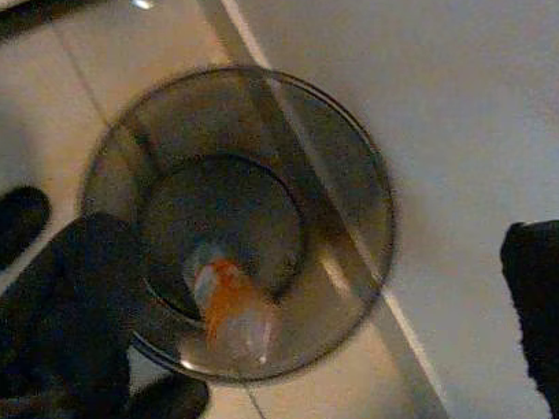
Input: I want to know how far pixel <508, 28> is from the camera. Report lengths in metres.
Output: ~0.271 metres
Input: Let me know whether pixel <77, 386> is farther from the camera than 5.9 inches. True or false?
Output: false
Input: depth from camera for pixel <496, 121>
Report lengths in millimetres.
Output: ~315 millimetres
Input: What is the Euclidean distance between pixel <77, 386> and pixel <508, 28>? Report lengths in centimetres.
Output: ~26.9 centimetres
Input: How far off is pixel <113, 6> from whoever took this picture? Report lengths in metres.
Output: ~0.646 metres
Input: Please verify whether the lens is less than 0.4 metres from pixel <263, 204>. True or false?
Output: false
